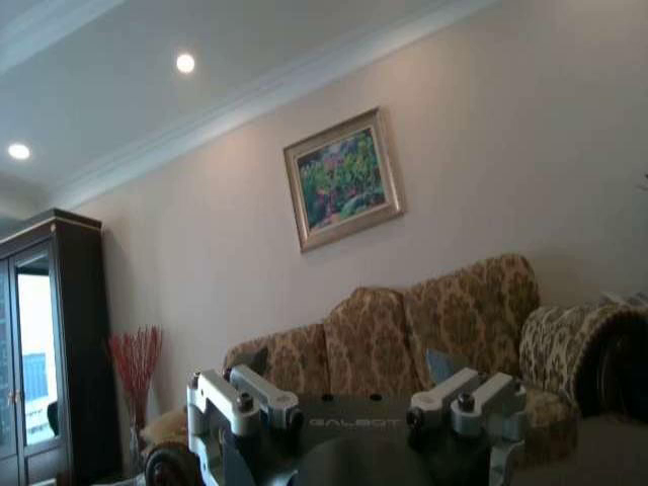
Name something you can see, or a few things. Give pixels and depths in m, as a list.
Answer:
- framed painting (344, 179): 2.498 m

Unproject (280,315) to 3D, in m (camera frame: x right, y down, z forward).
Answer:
(-0.346, 0.378, 2.493)

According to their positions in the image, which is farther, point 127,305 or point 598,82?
point 127,305

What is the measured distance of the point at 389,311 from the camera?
6.763 ft

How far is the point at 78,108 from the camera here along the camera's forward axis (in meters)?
2.418

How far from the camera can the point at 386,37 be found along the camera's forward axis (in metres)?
2.508

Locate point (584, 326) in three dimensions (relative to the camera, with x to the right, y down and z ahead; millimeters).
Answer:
(994, 226, 1257)

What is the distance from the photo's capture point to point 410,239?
2.348m

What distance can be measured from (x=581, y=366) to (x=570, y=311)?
9.94 inches

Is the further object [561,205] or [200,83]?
[200,83]

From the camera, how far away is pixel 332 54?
2557 mm

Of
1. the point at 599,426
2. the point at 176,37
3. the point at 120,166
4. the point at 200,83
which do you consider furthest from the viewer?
the point at 120,166

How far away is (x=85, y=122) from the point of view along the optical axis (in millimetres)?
2541

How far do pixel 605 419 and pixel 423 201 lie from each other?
1.600m

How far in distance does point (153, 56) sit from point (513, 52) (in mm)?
2500

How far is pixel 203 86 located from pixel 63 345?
1.777 meters

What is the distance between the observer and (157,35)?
2.096 meters

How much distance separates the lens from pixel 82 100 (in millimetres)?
2358
